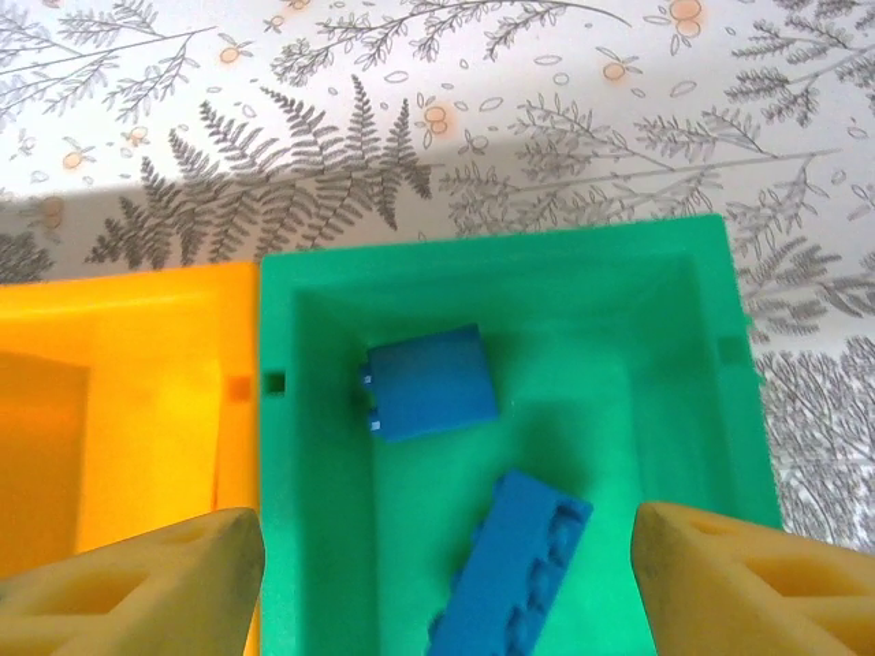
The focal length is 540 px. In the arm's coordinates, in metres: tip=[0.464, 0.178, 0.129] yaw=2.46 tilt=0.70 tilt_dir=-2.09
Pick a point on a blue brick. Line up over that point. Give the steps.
Blue brick: pixel (506, 588)
Where the gripper would land: (482, 495)
Offset right in the image ≈ 0.007 m
Offset up in the image ≈ -0.025 m
Image right, in the arm's axes = (cos(yaw), sin(yaw)) = (cos(2.46), sin(2.46)) = (-0.777, 0.630)
Image up, in the arm's axes = (-sin(yaw), cos(yaw)) = (-0.630, -0.777)
Move = offset right × image right + offset up × image up = 0.007 × (-0.777, 0.630) + (-0.025) × (-0.630, -0.777) = (0.010, 0.024) m
Goal = tip + move = (0.464, 0.178) + (0.010, 0.024) = (0.474, 0.202) m
Length of the move = √(0.010² + 0.024²) = 0.026 m
Lined up already (within 0.02 m)? 0.026 ≥ 0.02, so no
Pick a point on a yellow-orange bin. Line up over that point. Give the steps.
Yellow-orange bin: pixel (129, 438)
Where the gripper would land: (482, 495)
Offset right in the image ≈ -0.142 m
Offset up in the image ≈ 0.023 m
Image right, in the arm's axes = (cos(yaw), sin(yaw)) = (cos(2.46), sin(2.46)) = (-0.777, 0.630)
Image up, in the arm's axes = (-sin(yaw), cos(yaw)) = (-0.630, -0.777)
Move = offset right × image right + offset up × image up = -0.142 × (-0.777, 0.630) + 0.023 × (-0.630, -0.777) = (0.096, -0.107) m
Goal = tip + move = (0.464, 0.178) + (0.096, -0.107) = (0.560, 0.071) m
Length of the move = √(0.096² + (-0.107)²) = 0.144 m
Lined up already (within 0.02 m)? 0.144 ≥ 0.02, so no
